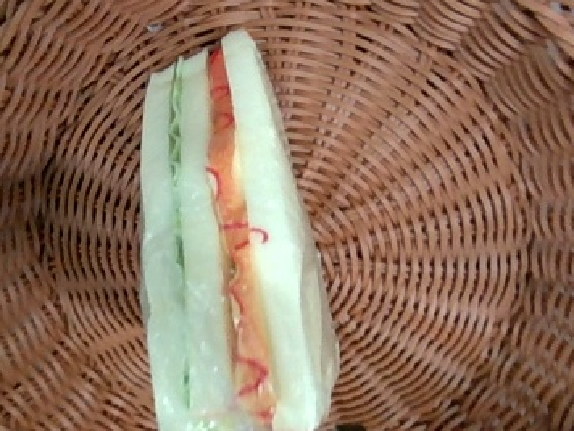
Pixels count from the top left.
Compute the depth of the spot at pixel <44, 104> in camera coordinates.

About 25.4cm.

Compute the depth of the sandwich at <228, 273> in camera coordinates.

About 18.6cm.

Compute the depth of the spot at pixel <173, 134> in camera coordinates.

About 21.5cm.

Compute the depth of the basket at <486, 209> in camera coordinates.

About 26.6cm.

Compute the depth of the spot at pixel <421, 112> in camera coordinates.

About 25.6cm.

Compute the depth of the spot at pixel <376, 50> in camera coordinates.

About 25.2cm.

